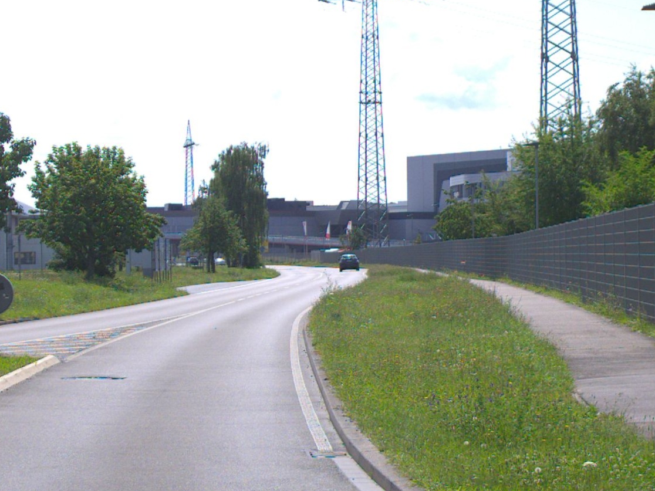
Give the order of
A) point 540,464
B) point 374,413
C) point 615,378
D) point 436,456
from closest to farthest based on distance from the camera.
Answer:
1. point 540,464
2. point 436,456
3. point 374,413
4. point 615,378

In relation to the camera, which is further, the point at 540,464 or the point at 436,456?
the point at 436,456

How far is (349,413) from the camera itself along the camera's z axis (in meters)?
18.6

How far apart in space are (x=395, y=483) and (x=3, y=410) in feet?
23.4

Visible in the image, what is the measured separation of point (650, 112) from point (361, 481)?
6747 centimetres

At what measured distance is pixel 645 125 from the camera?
7998 cm

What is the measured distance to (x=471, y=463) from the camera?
42.3 feet

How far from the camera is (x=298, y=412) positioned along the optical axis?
19.7 meters

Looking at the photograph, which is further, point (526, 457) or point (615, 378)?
point (615, 378)

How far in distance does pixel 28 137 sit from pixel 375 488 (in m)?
54.0

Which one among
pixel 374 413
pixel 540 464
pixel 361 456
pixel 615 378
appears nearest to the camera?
pixel 540 464

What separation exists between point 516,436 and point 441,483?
1.47 metres

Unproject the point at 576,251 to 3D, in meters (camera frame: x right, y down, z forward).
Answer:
(7.16, 0.19, 58.07)

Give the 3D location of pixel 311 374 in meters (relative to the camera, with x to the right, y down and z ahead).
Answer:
(-0.20, 1.63, 25.51)

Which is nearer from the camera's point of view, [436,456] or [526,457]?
[526,457]

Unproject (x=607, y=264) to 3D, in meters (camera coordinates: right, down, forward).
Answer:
(6.42, 0.43, 46.34)

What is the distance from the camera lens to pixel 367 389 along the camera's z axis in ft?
66.5

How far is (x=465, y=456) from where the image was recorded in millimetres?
13338

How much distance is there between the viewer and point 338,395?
2170cm

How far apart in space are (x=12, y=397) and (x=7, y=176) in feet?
151

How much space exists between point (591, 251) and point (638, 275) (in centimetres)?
1291

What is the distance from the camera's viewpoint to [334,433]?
57.3 ft

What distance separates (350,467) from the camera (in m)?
14.8
